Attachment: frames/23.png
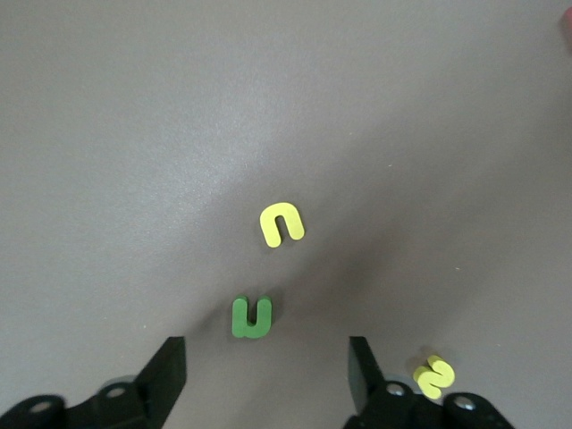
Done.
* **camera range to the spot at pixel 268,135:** 205 mm
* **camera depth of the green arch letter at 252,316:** 214 mm
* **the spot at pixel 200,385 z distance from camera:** 214 mm
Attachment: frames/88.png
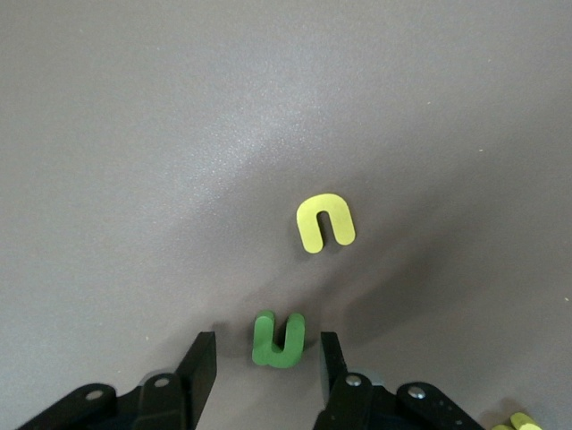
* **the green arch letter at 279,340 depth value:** 166 mm
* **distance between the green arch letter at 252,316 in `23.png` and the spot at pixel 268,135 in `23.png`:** 110 mm
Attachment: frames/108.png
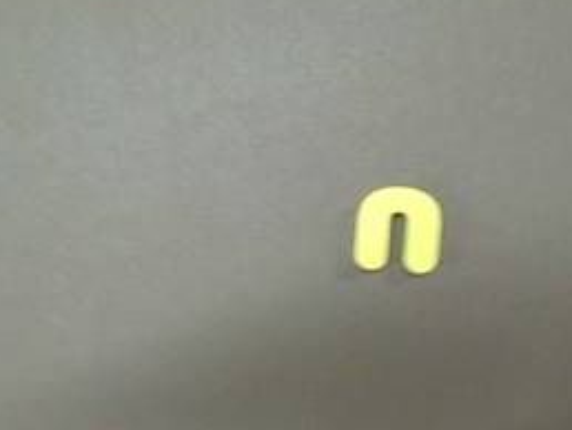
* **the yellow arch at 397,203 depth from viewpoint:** 250 mm
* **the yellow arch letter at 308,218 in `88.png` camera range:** 152 mm
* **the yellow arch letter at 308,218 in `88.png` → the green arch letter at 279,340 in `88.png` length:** 62 mm
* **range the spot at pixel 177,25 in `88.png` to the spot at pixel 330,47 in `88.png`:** 67 mm
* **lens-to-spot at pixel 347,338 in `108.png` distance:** 255 mm
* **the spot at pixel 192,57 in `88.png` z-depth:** 151 mm
